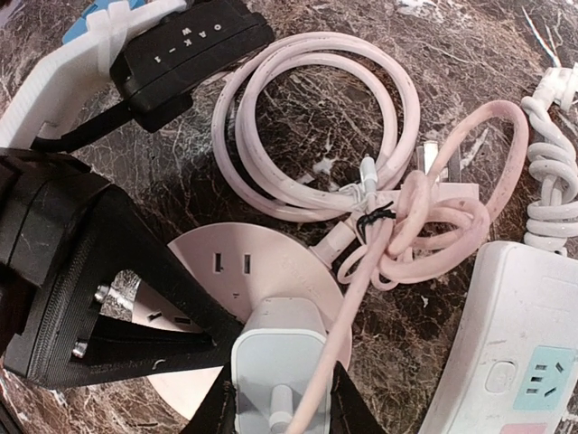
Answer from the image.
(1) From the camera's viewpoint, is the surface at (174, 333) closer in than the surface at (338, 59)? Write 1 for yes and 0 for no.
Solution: 1
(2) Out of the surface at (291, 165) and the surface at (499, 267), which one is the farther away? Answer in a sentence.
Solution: Between the surface at (291, 165) and the surface at (499, 267), the one lying at greater depth is the surface at (291, 165).
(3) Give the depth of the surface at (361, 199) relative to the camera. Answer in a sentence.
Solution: The depth of the surface at (361, 199) is 13.4 cm.
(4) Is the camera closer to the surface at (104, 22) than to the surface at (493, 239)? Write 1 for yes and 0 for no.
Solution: 1
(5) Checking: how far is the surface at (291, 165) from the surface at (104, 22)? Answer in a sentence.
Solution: The segment joining the surface at (291, 165) and the surface at (104, 22) has a length of 11.0 cm.
